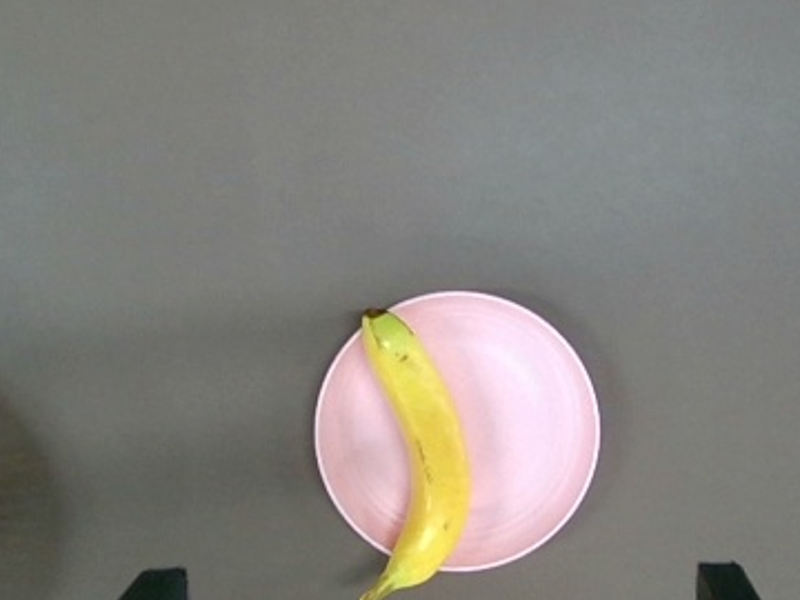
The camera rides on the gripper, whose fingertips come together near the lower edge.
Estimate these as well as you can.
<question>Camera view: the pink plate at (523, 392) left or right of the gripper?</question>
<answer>right</answer>
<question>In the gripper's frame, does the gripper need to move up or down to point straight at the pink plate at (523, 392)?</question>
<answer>down</answer>
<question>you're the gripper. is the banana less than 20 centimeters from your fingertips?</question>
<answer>No</answer>
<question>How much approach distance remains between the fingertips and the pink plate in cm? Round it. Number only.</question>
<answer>44</answer>
